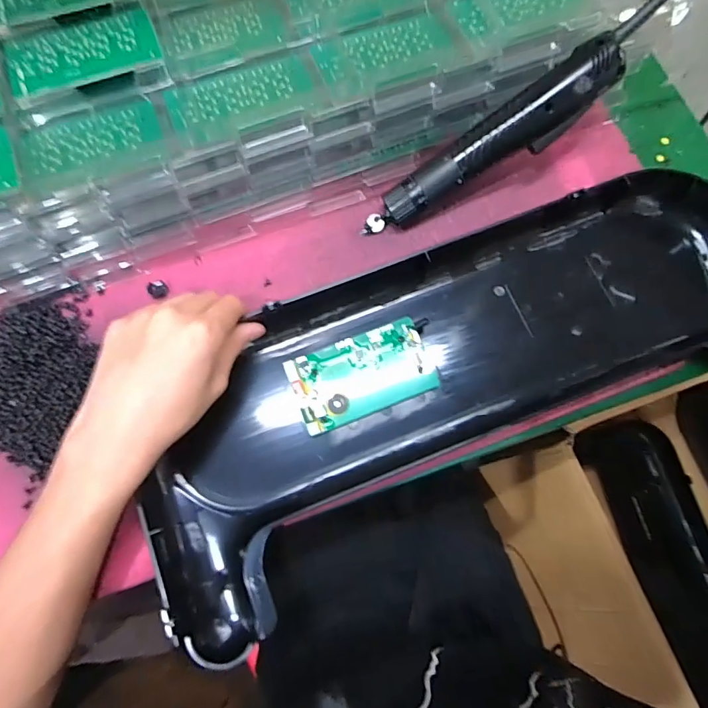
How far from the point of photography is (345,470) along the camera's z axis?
0.332 meters

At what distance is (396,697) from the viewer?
1.142 feet

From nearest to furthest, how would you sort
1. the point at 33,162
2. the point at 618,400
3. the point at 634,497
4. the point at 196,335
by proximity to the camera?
the point at 196,335
the point at 33,162
the point at 618,400
the point at 634,497

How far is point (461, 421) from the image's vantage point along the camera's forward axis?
333 mm

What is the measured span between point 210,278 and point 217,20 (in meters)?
0.205

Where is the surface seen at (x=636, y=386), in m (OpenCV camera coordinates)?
(0.223, 0.025, 0.352)

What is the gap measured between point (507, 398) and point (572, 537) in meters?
0.360

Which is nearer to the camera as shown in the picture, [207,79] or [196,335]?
[196,335]

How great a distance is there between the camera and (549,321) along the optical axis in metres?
0.360

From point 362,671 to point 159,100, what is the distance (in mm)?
473

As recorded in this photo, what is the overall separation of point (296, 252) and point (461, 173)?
14.7 centimetres

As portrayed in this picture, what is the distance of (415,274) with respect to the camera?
370 millimetres

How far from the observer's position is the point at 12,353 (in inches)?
13.31

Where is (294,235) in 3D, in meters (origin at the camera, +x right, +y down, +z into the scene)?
(-0.051, -0.102, 0.383)

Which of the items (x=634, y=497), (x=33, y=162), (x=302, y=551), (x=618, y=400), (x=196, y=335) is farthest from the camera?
(x=634, y=497)

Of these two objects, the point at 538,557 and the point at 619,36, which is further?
the point at 538,557

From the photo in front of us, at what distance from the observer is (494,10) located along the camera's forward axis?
1.157ft

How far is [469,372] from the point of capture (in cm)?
34.7

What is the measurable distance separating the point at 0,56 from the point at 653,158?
543 millimetres

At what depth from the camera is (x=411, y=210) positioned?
0.365 meters

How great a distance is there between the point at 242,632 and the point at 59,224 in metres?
0.306

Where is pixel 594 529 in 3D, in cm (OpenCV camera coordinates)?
(30.2, 22.1, 56.1)
